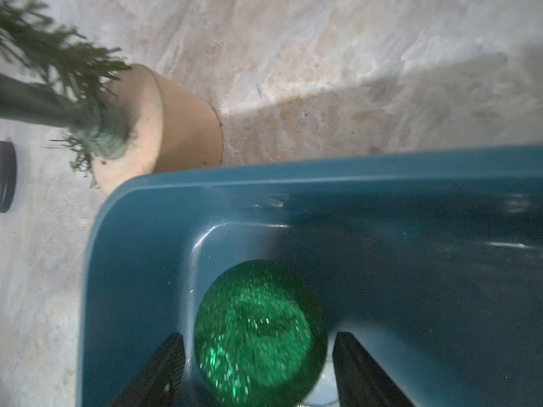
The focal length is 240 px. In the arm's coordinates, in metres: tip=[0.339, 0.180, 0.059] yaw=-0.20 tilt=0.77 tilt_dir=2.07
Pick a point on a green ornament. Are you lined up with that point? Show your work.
Green ornament: at (260, 323)
Spot straight below the gripper: (260, 340)
Offset right in the image ≈ 0.004 m
Offset up in the image ≈ 0.009 m
Image right, in the arm's axes = (cos(yaw), sin(yaw)) = (cos(-0.20), sin(-0.20)) = (0.980, -0.199)
Image up, in the arm's axes = (-sin(yaw), cos(yaw)) = (0.199, 0.980)
Move = offset right · image right + offset up · image up = 0.004 · (0.980, -0.199) + 0.009 · (0.199, 0.980) = (0.006, 0.008) m
Target = tip + move = (0.339, 0.180) + (0.006, 0.008) = (0.345, 0.188) m
Length of the move = √(0.006² + 0.008²) = 0.010 m
Lined up (within 0.02 m)? 0.010 < 0.02, so yes
